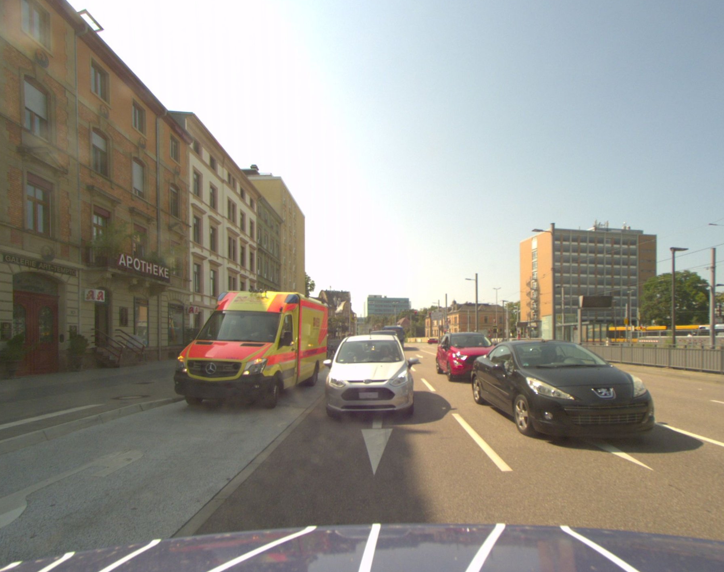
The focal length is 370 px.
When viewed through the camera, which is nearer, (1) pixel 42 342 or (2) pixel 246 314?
(2) pixel 246 314

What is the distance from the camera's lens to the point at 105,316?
18489 millimetres

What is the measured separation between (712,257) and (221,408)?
30606 millimetres

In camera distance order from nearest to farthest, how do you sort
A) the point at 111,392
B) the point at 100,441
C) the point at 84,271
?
the point at 100,441 < the point at 111,392 < the point at 84,271

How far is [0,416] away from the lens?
283 inches

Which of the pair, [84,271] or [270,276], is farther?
[270,276]

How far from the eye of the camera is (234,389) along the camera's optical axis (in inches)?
271

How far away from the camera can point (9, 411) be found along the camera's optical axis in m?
7.75

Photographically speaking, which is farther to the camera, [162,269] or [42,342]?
[162,269]

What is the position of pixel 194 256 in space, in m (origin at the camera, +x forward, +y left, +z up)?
(27.14, 11.76, 1.91)

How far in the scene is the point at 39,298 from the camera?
15.1 meters

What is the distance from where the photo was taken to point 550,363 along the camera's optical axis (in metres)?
6.37

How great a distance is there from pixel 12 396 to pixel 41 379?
196 inches

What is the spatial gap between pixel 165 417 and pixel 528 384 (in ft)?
22.4

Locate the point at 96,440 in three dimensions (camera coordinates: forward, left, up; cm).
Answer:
(558, 411, -241)

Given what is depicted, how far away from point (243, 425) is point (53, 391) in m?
8.04

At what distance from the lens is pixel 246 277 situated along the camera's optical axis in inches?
1437

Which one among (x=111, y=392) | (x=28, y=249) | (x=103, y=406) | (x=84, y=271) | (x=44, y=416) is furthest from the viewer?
(x=84, y=271)

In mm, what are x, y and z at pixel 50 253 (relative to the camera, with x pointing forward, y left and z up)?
(15403, 12265, 1157)

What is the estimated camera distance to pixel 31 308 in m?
14.7

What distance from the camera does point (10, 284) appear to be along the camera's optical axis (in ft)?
45.2

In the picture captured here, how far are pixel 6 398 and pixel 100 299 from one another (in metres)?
8.25

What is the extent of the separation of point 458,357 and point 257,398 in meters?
6.41
